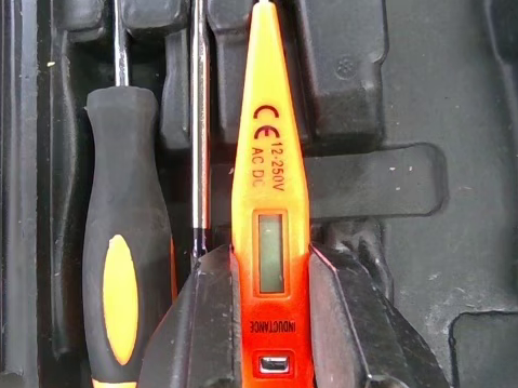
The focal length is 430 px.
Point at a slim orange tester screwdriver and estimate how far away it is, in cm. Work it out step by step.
Pixel: (264, 194)
Edges: (232, 224), (308, 222)
Apparent size = sqrt((308 - 232)^2 + (224 - 222)^2) = 76 px
Physical size: about 1.7 cm
Depth = focal length * physical size / apparent size = 430 * 1.7 / 76 = 9.6 cm
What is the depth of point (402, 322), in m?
0.07
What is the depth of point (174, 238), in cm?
11.5
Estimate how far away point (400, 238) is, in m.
0.11
